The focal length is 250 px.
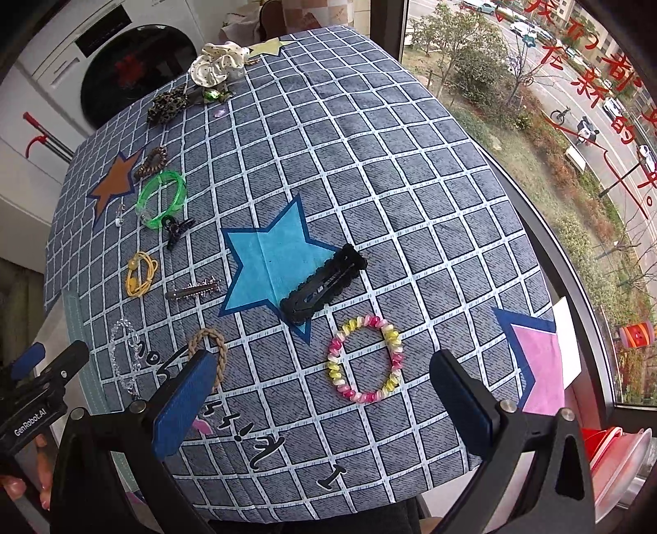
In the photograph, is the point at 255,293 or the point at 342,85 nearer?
the point at 255,293

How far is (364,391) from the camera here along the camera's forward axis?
19.7cm

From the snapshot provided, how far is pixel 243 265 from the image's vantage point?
23.3 centimetres

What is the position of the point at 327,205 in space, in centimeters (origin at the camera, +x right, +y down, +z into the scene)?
(0.5, -7.2, 23.9)

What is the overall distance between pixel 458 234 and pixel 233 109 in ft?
1.121

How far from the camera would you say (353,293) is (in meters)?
0.218

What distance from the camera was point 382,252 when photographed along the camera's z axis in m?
0.223

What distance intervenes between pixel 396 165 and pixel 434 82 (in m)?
1.011

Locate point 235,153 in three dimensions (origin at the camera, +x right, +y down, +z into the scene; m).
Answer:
(-0.104, -0.154, 0.267)

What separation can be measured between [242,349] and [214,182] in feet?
0.618

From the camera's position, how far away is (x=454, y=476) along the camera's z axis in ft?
0.546

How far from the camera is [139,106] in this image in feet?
1.128

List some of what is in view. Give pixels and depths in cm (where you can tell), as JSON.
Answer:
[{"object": "black snap clip", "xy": [324, 283], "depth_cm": 21.6}, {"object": "tan braided tie", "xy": [222, 350]}, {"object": "pink-yellow spiral hair tie", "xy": [365, 360]}]

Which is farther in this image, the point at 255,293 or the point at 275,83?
the point at 275,83

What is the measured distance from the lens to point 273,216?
0.792 feet

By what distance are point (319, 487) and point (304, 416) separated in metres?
0.079

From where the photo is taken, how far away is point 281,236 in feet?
0.773

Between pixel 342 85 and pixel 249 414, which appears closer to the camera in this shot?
pixel 249 414
